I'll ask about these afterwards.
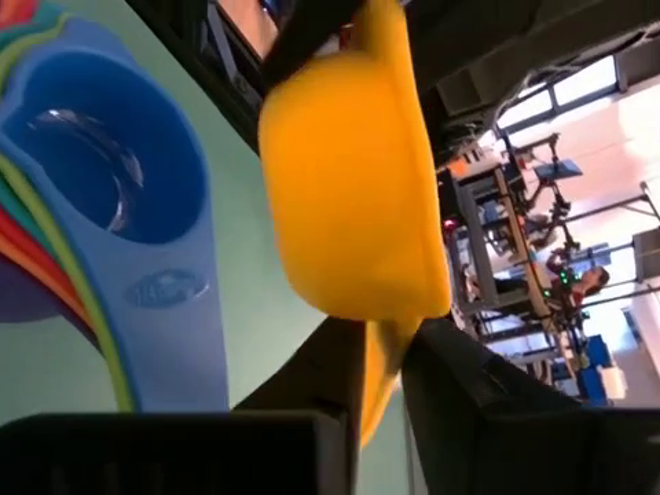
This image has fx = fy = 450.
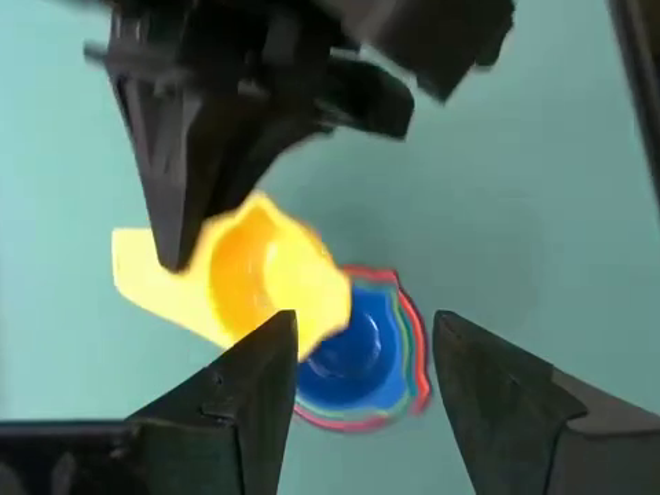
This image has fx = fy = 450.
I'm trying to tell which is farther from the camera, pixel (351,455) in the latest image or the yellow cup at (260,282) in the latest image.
Pixel (351,455) in the latest image.

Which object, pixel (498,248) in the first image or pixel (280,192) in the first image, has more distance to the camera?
Pixel (498,248) in the first image.

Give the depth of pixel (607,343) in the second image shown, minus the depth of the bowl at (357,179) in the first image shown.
201 millimetres.

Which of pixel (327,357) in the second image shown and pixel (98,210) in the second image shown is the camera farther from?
Pixel (98,210) in the second image shown.

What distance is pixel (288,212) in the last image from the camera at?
288 millimetres.

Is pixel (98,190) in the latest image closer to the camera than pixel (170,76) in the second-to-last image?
No.

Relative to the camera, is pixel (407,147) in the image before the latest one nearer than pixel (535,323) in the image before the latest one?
Yes.

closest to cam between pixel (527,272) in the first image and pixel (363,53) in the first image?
Pixel (363,53) in the first image.

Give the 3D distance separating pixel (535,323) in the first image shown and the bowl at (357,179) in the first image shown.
3402 millimetres.

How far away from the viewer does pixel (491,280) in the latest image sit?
277 millimetres.

